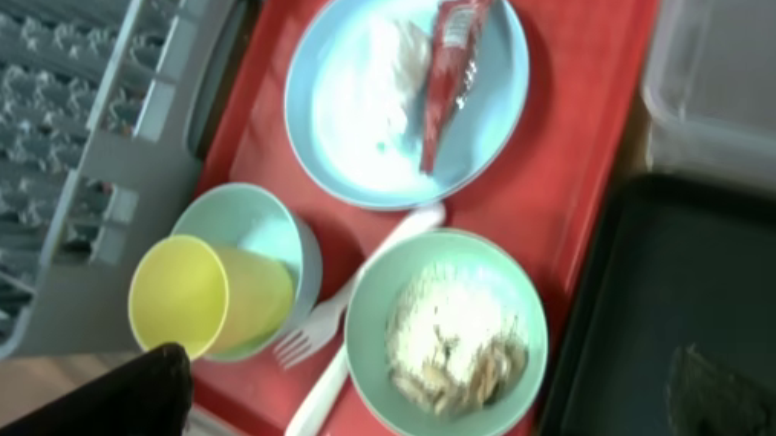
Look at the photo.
Query: Does the direction the gripper faces take it within 0.04 m of the plate at (366, 172)?
A: No
B: Yes
Result: A
Query: Determine the left-right offset of the black tray at (772, 282) from the fingertips.
A: 0.19 m to the right
B: 0.19 m to the left
Result: A
Query: How far does the camera sit from the black tray at (772, 282)?
A: 0.13 m
B: 0.27 m
Result: B
Query: find the forward offset of the plate at (366, 172) from the fingertips along the gripper's axis
A: 0.43 m
B: 0.16 m
C: 0.70 m
D: 0.26 m
Result: D
